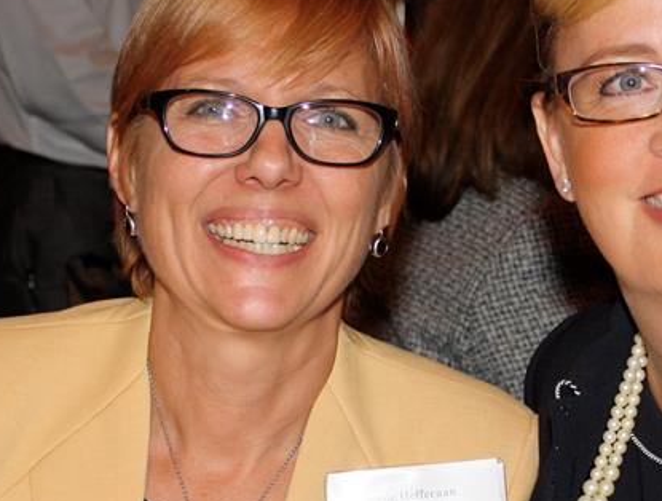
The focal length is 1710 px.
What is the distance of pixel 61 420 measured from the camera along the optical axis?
77.2 inches

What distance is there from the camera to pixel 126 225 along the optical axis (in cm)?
220

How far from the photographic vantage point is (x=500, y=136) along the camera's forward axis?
10.4ft

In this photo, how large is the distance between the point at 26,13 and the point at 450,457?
3.37 meters

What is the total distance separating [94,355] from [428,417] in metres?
0.40

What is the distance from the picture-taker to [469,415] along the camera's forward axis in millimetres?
1997

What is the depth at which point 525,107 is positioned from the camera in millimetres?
3161

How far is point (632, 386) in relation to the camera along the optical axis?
1.99 m

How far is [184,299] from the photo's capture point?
6.57ft

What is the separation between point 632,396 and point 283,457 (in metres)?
0.42

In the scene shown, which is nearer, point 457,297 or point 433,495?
point 433,495

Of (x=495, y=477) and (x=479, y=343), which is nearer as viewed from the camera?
(x=495, y=477)

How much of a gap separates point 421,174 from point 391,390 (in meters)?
1.27

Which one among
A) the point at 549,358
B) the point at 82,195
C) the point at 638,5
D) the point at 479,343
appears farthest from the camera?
the point at 82,195

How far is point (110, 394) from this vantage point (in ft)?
6.53

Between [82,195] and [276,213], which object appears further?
[82,195]

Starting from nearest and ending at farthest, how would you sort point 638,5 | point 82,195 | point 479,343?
point 638,5, point 479,343, point 82,195

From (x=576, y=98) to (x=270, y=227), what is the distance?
380mm

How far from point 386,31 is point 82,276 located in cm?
173

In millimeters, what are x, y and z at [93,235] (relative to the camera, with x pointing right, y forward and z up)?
(-673, 4922, 41)

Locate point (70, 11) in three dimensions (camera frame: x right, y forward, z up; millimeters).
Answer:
(-747, 5056, 685)

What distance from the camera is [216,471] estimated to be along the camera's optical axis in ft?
6.63

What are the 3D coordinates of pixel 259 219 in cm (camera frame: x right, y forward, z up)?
(-8, 195, 3)
